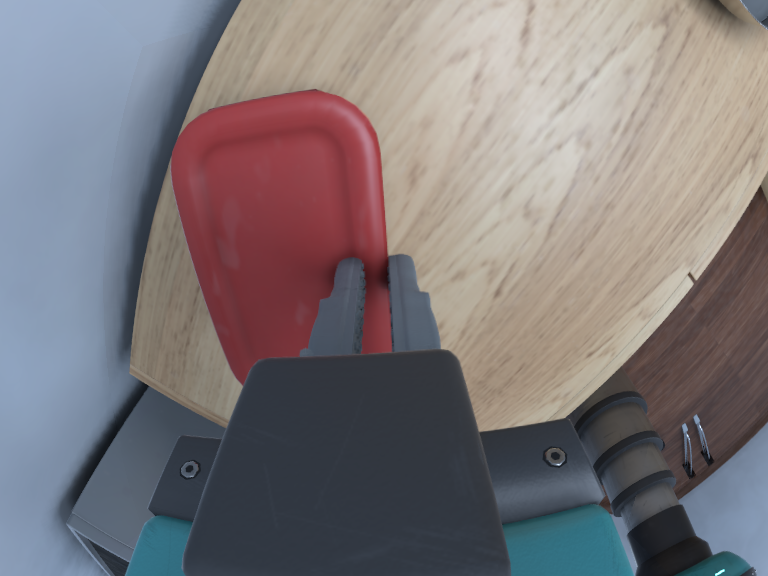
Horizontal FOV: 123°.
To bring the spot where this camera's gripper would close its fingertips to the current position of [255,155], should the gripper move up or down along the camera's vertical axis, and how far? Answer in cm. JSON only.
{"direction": "up", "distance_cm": 4.9}

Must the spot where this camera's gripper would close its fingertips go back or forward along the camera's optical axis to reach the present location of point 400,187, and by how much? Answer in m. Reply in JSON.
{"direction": "forward", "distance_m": 0.049}

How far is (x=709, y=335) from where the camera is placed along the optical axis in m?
1.22

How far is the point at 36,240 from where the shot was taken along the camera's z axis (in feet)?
0.41

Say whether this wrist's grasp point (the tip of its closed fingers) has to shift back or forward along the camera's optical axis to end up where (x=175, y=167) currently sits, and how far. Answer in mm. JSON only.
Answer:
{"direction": "back", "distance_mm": 33}

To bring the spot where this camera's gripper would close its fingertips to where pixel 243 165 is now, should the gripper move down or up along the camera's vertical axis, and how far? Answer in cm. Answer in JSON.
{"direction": "up", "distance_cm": 4.6}

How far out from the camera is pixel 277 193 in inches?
5.85

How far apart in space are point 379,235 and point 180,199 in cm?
9.4

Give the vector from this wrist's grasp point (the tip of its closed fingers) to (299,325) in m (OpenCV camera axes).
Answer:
(-0.041, 0.027, 0.014)

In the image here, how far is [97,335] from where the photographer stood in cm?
24.4

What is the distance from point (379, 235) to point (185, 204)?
9.2 centimetres

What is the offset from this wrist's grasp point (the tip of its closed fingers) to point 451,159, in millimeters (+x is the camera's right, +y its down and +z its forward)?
(45, -71, 39)

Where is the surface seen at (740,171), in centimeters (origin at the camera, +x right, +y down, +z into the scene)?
(30.6, -10.0, 18.5)

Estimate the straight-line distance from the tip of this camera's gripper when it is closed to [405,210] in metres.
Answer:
0.07

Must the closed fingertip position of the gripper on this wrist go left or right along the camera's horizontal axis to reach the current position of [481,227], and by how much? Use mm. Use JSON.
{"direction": "right", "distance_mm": 68}

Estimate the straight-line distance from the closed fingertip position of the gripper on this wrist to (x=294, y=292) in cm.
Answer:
4.2

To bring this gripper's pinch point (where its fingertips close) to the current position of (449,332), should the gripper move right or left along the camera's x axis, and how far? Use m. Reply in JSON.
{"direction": "right", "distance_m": 0.054}

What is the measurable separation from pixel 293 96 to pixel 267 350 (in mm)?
132

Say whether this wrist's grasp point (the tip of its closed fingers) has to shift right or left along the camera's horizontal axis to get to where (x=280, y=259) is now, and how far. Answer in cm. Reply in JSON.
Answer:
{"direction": "left", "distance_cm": 4.6}

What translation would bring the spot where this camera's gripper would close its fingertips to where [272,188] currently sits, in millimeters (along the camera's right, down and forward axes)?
(-45, -36, -21)
